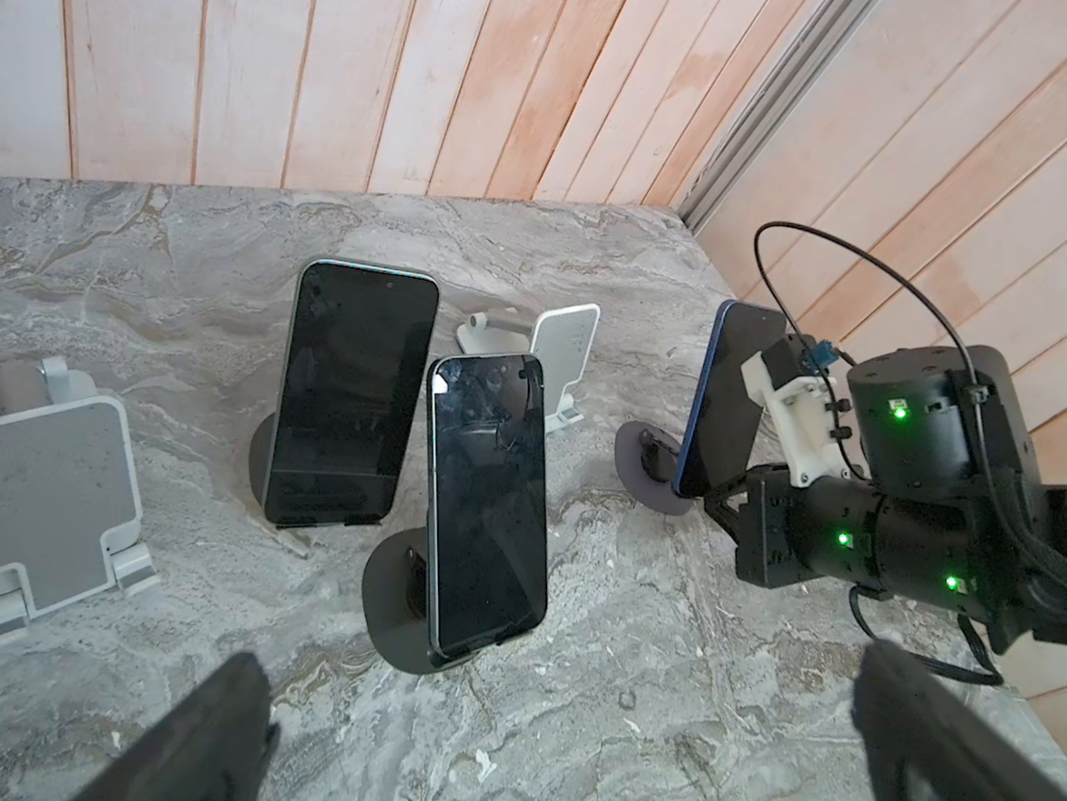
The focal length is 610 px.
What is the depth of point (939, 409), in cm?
29.3
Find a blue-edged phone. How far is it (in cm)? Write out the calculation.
Position in the image: (745, 325)
Edges: (701, 497), (755, 306)
Size in the image = √((755 - 701)² + (497 - 306)²) = 198 px
Physical size ≈ 14.5 cm
Depth = focal length · physical size / size in the image = 610 · 14.5 / 198 = 44.7 cm
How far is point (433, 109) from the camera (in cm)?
57.3
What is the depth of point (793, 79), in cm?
75.8
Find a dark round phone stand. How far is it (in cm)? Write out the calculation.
Position in the image: (647, 451)
Edges: (638, 421), (663, 513)
Size in the image = √((663 - 638)² + (513 - 421)²) = 95 px
Physical size ≈ 7.9 cm
Depth = focal length · physical size / size in the image = 610 · 7.9 / 95 = 50.7 cm
